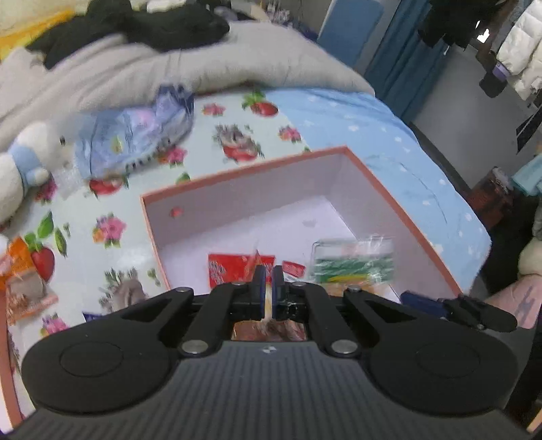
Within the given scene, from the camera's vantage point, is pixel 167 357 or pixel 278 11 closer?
pixel 167 357

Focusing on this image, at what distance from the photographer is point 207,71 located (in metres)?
0.51

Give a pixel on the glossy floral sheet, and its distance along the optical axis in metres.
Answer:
(217, 149), 0.466 metres

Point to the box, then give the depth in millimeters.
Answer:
(370, 200), 363 millimeters

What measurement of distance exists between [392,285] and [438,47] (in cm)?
193.1

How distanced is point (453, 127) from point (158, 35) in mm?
2157

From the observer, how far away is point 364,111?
0.70 m

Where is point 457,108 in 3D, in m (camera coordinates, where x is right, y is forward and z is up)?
(1.528, 1.513, 0.847)

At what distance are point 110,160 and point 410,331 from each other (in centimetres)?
45.6

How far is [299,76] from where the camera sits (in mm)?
641

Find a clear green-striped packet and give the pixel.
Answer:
(352, 262)

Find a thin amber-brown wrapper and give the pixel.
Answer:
[268,330]

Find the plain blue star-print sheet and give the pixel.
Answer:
(407, 135)

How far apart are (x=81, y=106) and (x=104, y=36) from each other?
0.33 metres

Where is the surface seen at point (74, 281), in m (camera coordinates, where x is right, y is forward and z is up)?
(-0.270, 0.262, -0.096)

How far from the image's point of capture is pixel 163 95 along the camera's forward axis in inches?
15.59

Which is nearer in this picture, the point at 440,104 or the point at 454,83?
the point at 454,83

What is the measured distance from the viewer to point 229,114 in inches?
21.03

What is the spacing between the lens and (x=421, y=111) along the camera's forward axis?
6.023ft

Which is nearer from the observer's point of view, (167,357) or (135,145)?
(167,357)

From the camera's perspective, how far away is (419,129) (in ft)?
6.31

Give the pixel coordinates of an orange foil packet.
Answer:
[24,284]

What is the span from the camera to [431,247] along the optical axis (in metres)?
0.28
